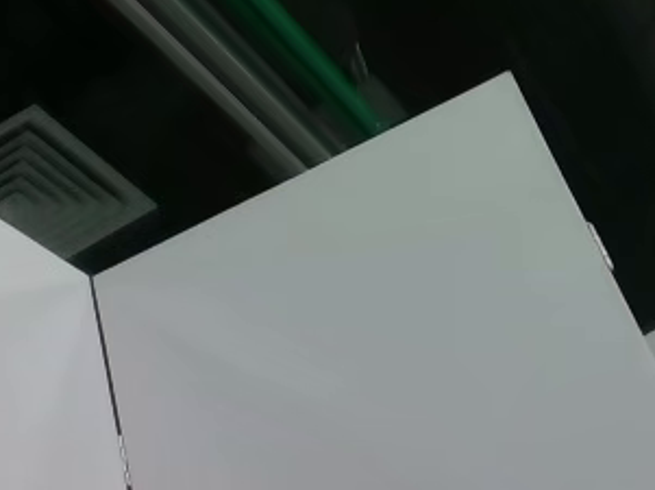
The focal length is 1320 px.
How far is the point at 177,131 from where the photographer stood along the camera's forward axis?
309.1cm

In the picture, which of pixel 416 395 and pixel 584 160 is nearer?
pixel 416 395

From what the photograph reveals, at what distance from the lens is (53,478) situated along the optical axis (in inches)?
36.51

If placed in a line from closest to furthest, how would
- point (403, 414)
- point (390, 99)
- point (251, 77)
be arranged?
point (403, 414) < point (251, 77) < point (390, 99)

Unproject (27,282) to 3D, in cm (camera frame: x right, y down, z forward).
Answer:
(-23.1, 2.8, 103.1)

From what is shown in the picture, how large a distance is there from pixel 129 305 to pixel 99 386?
7.5cm

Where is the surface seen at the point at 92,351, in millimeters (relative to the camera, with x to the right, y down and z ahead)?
(-187, 84, 1065)

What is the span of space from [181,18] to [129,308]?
1.65 m

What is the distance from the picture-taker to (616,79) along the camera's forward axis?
3.49 metres

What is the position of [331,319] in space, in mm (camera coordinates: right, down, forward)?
(3, 56, 1010)

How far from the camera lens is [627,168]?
3811 mm

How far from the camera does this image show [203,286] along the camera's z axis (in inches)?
42.10

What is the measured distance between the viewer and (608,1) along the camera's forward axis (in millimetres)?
3233

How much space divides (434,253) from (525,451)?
0.568ft

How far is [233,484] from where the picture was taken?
3.203ft

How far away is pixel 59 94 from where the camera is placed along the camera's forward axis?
115.18 inches

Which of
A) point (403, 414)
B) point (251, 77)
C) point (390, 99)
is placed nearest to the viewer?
point (403, 414)

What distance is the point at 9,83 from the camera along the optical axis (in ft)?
9.39

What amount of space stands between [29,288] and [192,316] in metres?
0.13

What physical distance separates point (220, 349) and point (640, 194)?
3.07m

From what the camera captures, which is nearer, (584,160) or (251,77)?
(251,77)

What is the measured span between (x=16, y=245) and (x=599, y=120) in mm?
2781

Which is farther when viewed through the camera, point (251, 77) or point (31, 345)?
point (251, 77)
